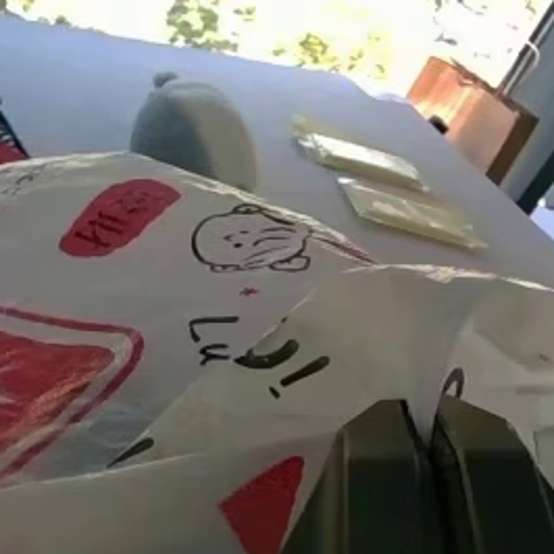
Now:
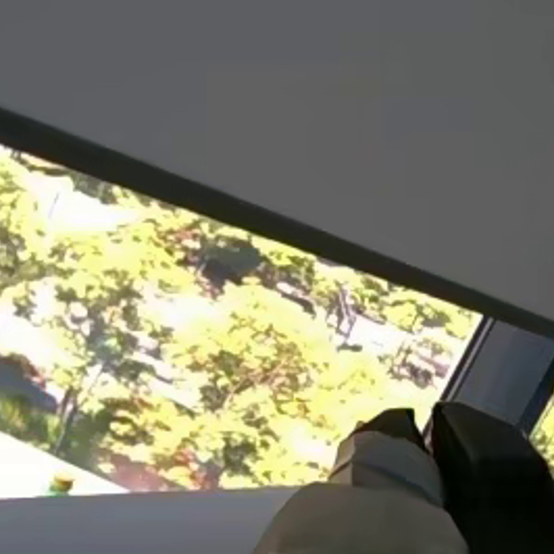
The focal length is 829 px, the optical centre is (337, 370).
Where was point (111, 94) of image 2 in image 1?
out of view
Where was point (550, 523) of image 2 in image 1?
on the gripper
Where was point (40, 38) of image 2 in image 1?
out of view
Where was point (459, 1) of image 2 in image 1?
out of view
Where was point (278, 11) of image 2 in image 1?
out of view
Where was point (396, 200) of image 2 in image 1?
out of view
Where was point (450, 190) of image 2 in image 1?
out of view
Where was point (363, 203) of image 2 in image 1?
out of view
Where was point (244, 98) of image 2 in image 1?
out of view
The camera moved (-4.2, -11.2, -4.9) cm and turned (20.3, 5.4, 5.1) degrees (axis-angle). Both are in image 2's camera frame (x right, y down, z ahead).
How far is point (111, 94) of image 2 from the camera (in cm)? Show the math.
Match in image 1: out of view, so can't triangulate
Depth: about 73.1 cm
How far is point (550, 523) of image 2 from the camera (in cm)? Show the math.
Match in image 1: it moves with the camera, so can't triangulate
Depth: about 7.1 cm
